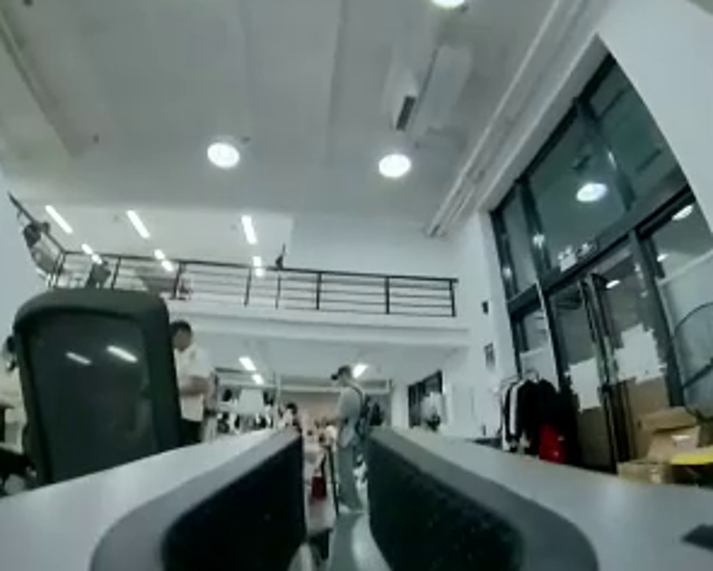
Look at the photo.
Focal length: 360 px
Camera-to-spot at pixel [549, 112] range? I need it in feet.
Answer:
14.5 ft
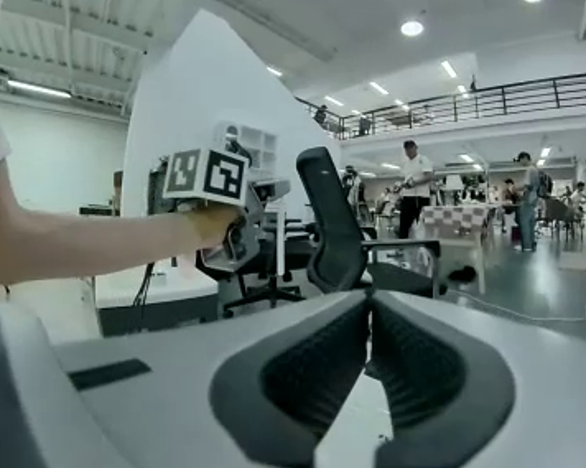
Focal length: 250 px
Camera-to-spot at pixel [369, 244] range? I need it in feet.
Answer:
2.7 ft
